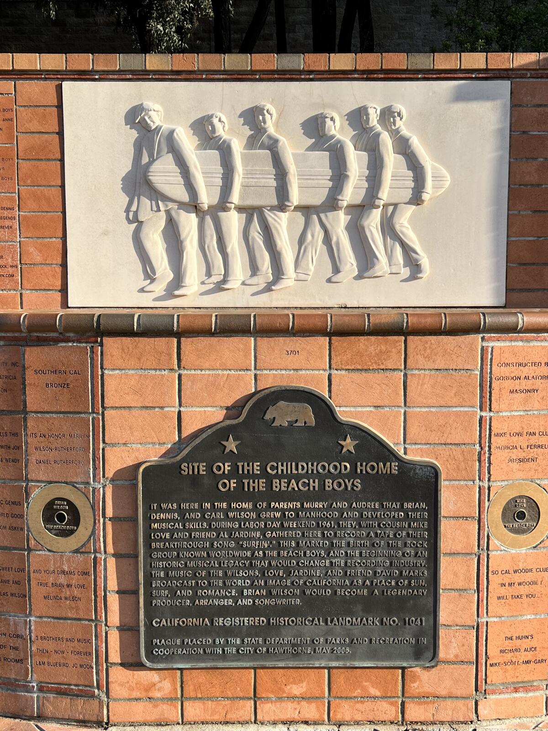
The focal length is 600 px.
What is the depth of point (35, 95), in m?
3.62
